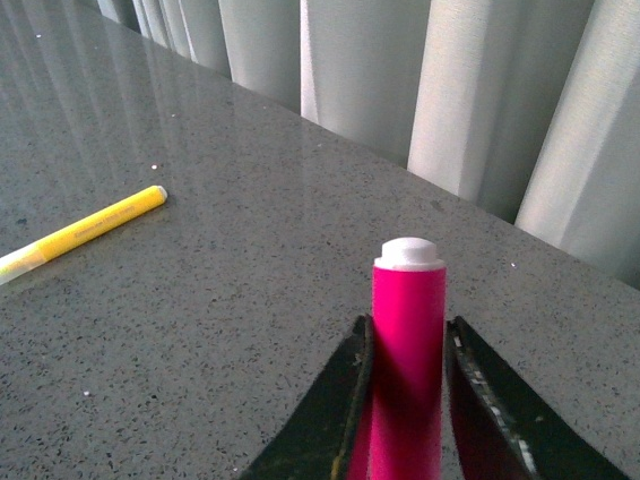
Coming at the yellow marker located at (24, 260) from the side opposite the pink pen located at (408, 279): is that the left or right in the camera image? Answer in JSON.
Answer:
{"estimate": "left"}
If the pink pen located at (408, 279) and the yellow marker located at (24, 260) got mixed up and traded places, where would the pink pen located at (408, 279) sit relative to the yellow marker located at (24, 260) afterward, left or right? Answer in JSON.
Answer:
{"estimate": "left"}
